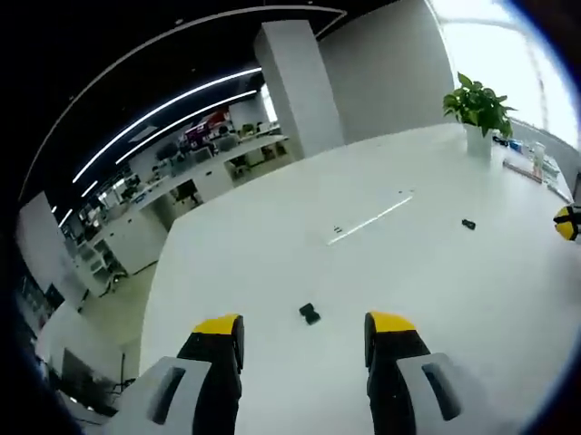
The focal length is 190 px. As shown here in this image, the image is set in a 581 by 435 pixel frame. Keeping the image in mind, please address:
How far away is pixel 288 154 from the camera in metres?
2.834

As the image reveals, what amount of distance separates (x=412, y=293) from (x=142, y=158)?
5.100 metres

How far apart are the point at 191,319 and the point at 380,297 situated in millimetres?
317

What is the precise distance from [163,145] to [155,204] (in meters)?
2.296

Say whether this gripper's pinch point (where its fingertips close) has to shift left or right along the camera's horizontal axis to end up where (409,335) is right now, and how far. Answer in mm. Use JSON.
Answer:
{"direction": "right", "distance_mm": 57}

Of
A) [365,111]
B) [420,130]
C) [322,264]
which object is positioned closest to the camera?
[322,264]

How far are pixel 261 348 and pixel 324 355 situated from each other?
8.4 centimetres

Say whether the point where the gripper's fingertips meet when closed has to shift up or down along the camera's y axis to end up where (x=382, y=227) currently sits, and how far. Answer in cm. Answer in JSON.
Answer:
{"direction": "up", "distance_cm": 5.1}

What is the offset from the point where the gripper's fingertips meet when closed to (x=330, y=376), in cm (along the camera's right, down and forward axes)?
(3.8, 11.7, 4.2)

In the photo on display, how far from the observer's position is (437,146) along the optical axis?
65.5 cm

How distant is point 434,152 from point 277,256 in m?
0.736

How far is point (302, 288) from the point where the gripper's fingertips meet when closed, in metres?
0.167

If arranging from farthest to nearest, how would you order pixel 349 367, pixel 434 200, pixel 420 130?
pixel 420 130 > pixel 434 200 > pixel 349 367

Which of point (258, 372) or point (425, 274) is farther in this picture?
point (425, 274)

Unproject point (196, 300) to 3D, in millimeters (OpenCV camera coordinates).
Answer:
(-199, 141, 315)

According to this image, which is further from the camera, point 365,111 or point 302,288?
point 365,111

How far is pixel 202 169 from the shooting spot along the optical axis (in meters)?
1.961

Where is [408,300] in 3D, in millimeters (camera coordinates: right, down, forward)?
(145, 97, 214)

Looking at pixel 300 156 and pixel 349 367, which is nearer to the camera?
pixel 349 367

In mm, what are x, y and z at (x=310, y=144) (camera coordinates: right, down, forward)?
(150, -1068, 2308)

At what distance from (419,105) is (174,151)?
4.638m

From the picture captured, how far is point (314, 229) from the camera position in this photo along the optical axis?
1.317 ft

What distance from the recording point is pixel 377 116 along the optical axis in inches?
86.41

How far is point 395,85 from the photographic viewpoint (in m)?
1.631

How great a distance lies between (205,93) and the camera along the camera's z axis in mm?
3068

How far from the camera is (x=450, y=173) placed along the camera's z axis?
1.444 feet

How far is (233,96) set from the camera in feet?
11.264
